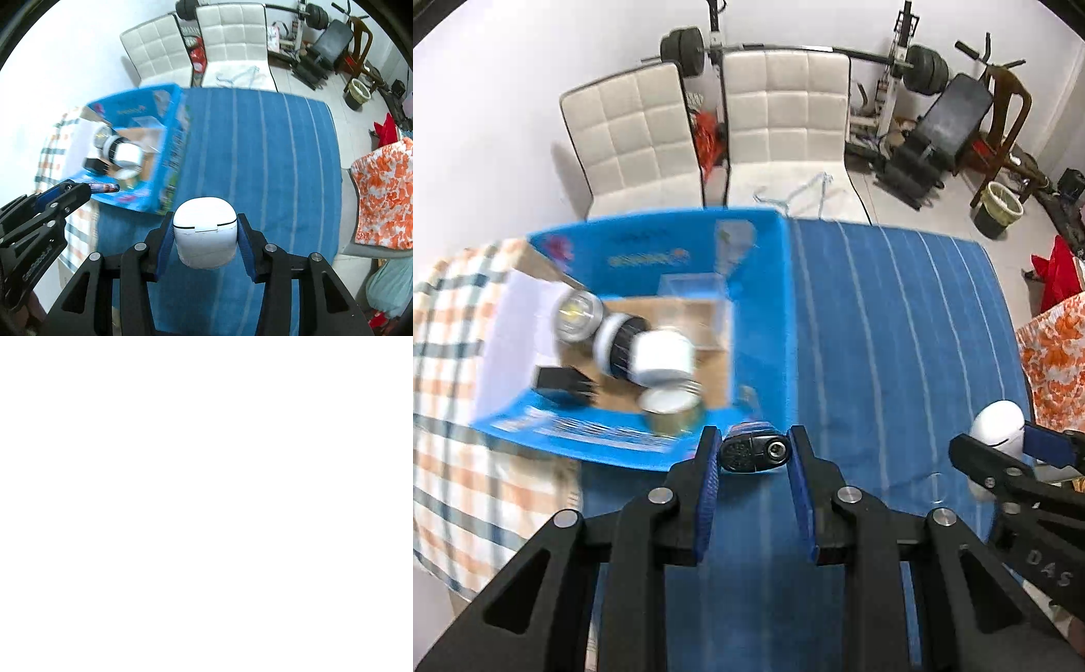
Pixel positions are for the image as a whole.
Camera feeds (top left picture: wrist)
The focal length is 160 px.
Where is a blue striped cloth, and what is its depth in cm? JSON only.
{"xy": [258, 155], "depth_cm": 32.0}
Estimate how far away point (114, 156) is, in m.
0.333
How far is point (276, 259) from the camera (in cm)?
6.5
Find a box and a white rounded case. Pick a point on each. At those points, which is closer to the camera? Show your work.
Box: at (176, 144), depth ≈ 29.8 cm
White rounded case: at (205, 232), depth ≈ 9.8 cm
Compare the depths: 9.8 < 29.8
Answer: white rounded case
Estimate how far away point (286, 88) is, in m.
1.155
